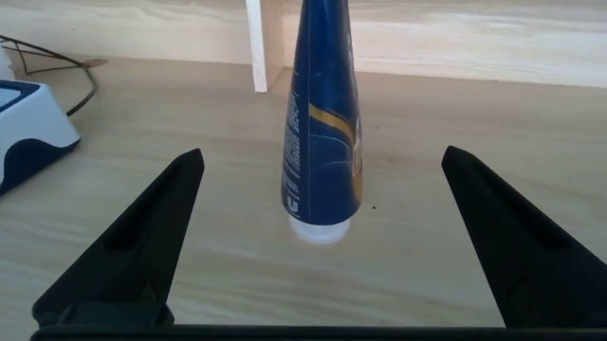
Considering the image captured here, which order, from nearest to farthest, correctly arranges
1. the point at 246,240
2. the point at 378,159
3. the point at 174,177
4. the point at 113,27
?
the point at 174,177, the point at 246,240, the point at 378,159, the point at 113,27

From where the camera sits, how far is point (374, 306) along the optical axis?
7.40 inches

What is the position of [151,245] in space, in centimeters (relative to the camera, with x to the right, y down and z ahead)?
(-3.8, 1.9, 7.8)

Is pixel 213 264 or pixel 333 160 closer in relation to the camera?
pixel 333 160

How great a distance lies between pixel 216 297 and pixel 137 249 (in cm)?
13.4

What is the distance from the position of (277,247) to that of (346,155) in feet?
0.309

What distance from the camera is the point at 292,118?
15.9cm

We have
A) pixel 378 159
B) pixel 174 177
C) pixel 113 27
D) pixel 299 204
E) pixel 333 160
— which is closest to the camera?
pixel 174 177

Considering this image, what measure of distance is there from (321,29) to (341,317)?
157 millimetres

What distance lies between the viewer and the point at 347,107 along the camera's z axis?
0.146 metres

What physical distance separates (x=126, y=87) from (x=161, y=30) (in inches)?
4.69

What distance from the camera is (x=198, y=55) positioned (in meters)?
0.506

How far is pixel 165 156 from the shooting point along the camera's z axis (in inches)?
12.13

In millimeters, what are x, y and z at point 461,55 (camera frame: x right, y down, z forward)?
(210, -152, 400)

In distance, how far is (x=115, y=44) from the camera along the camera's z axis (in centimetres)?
53.7

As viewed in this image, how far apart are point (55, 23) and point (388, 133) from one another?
610 mm

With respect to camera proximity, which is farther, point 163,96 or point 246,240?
point 163,96

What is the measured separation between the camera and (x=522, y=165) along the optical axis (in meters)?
0.287

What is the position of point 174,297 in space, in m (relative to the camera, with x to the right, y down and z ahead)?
(-0.080, 0.081, 0.194)

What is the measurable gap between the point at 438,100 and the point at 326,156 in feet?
0.922

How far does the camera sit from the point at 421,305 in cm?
18.8

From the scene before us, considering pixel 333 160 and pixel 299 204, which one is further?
pixel 299 204

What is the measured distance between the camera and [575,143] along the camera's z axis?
0.310 m
